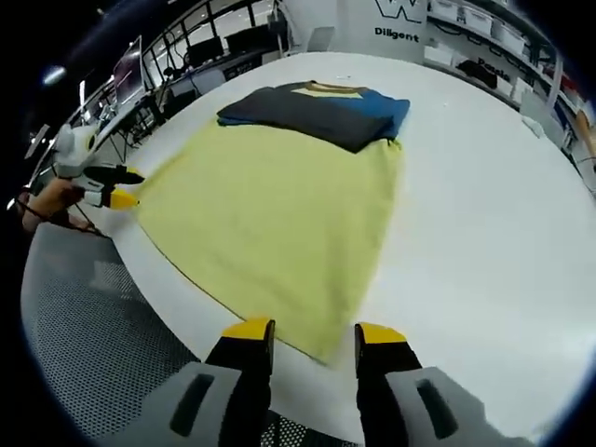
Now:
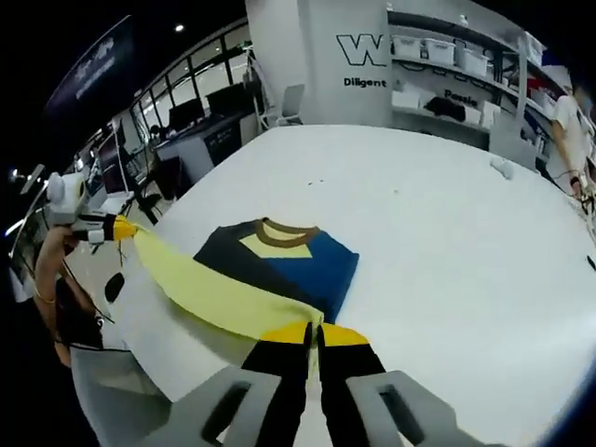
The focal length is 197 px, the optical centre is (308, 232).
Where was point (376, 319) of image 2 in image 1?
hidden
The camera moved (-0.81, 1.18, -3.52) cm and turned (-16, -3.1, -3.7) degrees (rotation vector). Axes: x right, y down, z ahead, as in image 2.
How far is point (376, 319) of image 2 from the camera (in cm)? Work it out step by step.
Match in image 1: hidden, so can't triangulate
Depth by eye ≈ 17.2 cm
